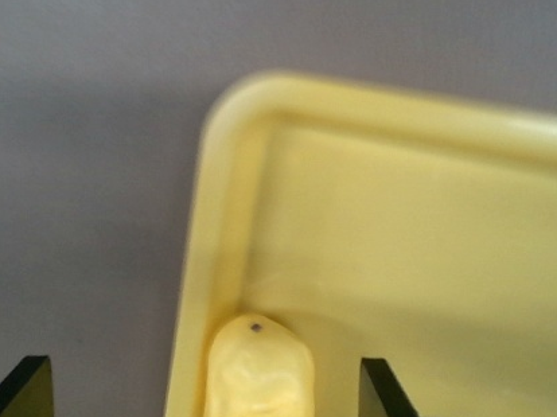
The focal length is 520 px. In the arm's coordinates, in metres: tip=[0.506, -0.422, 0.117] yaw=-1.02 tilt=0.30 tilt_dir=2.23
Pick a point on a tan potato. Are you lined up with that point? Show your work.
Tan potato: pixel (263, 404)
Where the gripper would land: (290, 279)
Offset right in the image ≈ -0.005 m
Offset up in the image ≈ -0.052 m
Image right, in the arm's axes = (cos(yaw), sin(yaw)) = (cos(-1.02), sin(-1.02)) = (0.523, -0.852)
Image up, in the arm's axes = (-sin(yaw), cos(yaw)) = (0.852, 0.523)
Move = offset right · image right + offset up · image up = -0.005 · (0.523, -0.852) + (-0.052) · (0.852, 0.523) = (-0.047, -0.023) m
Goal = tip + move = (0.506, -0.422) + (-0.047, -0.023) = (0.459, -0.445) m
Length of the move = √((-0.047)² + (-0.023)²) = 0.052 m
Lined up (within 0.02 m)? 0.052 ≥ 0.02, so no
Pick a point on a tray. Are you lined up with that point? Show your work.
Tray: pixel (451, 202)
Where the gripper would land: (290, 279)
Offset right in the image ≈ 0.080 m
Offset up in the image ≈ 0.045 m
Image right, in the arm's axes = (cos(yaw), sin(yaw)) = (cos(-1.02), sin(-1.02)) = (0.523, -0.852)
Image up, in the arm's axes = (-sin(yaw), cos(yaw)) = (0.852, 0.523)
Move = offset right · image right + offset up · image up = 0.080 · (0.523, -0.852) + 0.045 · (0.852, 0.523) = (0.080, -0.045) m
Goal = tip + move = (0.506, -0.422) + (0.080, -0.045) = (0.586, -0.467) m
Length of the move = √(0.080² + (-0.045)²) = 0.092 m
Lined up (within 0.02 m)? 0.092 ≥ 0.02, so no
